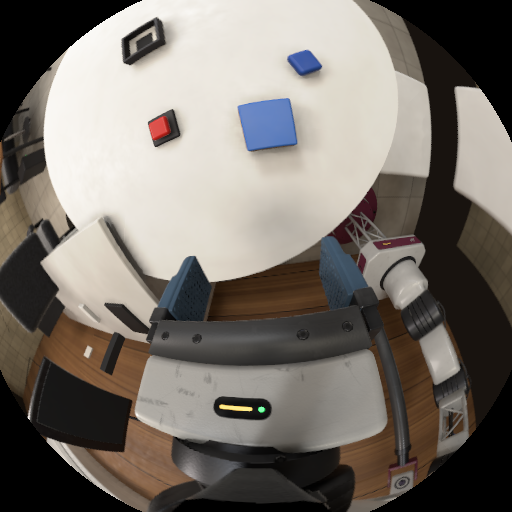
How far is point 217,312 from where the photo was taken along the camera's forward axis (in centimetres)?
119.3

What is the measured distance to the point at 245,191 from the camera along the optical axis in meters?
0.33

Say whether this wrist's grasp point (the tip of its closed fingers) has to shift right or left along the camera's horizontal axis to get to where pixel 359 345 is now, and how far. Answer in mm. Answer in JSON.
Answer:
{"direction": "right", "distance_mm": 34}

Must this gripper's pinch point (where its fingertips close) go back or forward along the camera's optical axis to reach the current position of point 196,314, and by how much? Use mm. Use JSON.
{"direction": "back", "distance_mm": 19}

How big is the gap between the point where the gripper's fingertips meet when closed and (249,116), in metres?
0.24

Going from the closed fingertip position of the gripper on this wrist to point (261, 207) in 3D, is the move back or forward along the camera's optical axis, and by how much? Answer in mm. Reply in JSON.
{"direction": "forward", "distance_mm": 226}

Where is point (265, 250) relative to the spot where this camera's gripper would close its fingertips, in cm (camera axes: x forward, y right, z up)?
(29.9, 2.1, 2.1)

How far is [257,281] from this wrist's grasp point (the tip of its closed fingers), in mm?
1252

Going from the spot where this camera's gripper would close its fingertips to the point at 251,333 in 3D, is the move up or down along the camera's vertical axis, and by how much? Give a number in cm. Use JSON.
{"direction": "down", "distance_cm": 2.3}

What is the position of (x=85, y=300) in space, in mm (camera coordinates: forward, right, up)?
(639, -1062, -277)

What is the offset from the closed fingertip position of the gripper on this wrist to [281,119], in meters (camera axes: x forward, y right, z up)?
(0.074, 0.038, 0.225)

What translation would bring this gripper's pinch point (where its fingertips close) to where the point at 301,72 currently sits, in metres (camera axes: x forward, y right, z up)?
(0.026, 0.075, 0.323)

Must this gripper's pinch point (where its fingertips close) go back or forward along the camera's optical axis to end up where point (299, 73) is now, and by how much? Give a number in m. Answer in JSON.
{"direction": "forward", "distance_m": 0.032}

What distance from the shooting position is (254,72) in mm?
174

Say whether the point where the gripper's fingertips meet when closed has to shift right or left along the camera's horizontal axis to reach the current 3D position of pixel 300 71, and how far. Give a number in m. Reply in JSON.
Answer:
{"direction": "right", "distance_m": 0.073}

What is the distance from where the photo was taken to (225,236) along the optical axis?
407mm

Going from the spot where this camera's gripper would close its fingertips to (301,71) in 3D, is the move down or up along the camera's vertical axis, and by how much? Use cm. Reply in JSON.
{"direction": "up", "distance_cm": 32.4}

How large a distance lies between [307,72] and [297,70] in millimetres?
18
